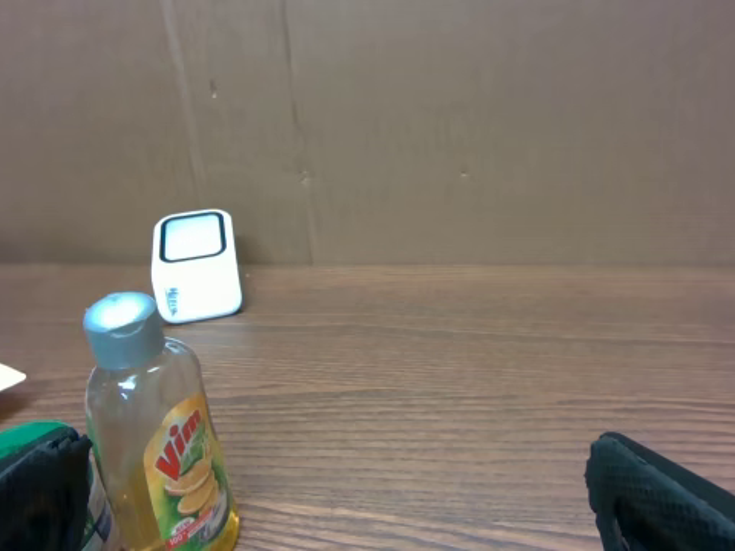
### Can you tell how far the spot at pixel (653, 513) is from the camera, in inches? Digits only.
3.1

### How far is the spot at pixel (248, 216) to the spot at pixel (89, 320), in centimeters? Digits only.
45.3

